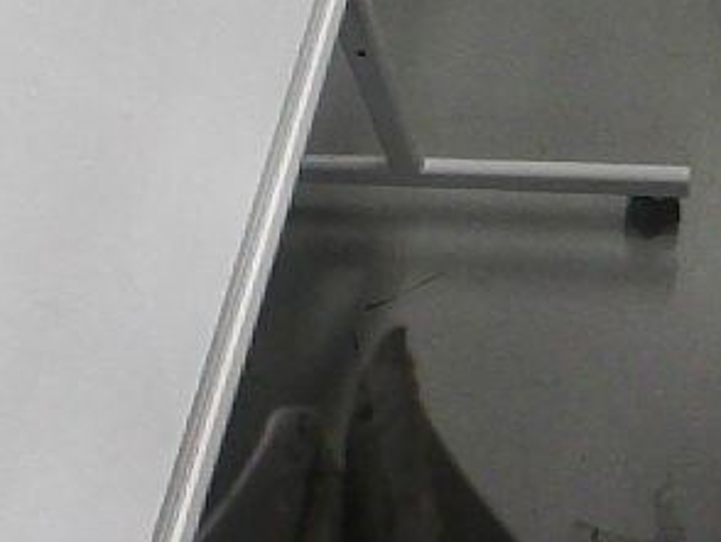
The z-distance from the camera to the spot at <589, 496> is 1184 millimetres.
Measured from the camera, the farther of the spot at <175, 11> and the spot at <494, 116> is the spot at <494, 116>.
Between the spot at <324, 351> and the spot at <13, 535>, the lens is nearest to the spot at <13, 535>.
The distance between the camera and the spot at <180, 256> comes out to 488 millimetres.
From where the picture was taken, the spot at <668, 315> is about 1258 millimetres away.
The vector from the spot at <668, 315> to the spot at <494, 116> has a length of 339 millimetres.
